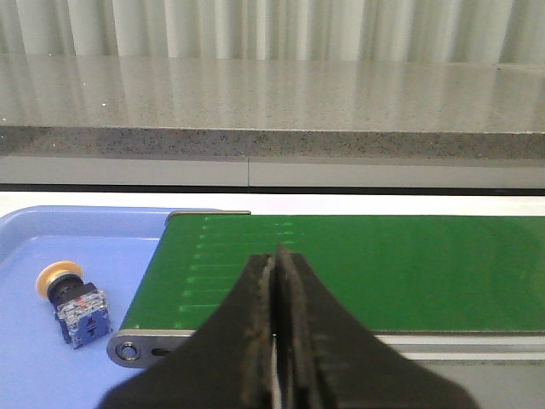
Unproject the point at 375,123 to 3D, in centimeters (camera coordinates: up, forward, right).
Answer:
(8.7, 58.2, 14.3)

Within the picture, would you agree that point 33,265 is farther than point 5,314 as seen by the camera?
Yes

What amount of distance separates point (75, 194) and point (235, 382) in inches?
22.84

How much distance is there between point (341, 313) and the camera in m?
0.084

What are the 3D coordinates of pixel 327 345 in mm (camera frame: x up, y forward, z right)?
(-27, 71, 9)

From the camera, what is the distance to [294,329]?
0.088m

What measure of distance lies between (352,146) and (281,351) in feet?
1.574

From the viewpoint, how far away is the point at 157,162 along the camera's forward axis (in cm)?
57.8

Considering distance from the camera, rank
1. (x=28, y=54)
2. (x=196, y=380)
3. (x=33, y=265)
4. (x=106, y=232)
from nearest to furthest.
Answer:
1. (x=196, y=380)
2. (x=33, y=265)
3. (x=106, y=232)
4. (x=28, y=54)

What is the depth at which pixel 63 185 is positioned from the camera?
595mm

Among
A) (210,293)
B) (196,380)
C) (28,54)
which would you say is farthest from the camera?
(28,54)

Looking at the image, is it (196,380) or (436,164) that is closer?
(196,380)

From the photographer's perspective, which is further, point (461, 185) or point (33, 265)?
point (461, 185)

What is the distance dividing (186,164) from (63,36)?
64.4 centimetres

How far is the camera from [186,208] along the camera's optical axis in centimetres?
51.3

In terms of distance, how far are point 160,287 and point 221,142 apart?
289 mm

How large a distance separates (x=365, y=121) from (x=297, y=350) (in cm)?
53.8

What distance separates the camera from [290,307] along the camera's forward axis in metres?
0.094

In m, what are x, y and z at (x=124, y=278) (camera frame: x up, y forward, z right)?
(-0.091, 0.413, -0.146)

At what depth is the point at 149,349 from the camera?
26.5 centimetres

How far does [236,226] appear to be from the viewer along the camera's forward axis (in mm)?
381

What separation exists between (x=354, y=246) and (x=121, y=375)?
0.678ft

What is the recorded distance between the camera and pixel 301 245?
35.4cm
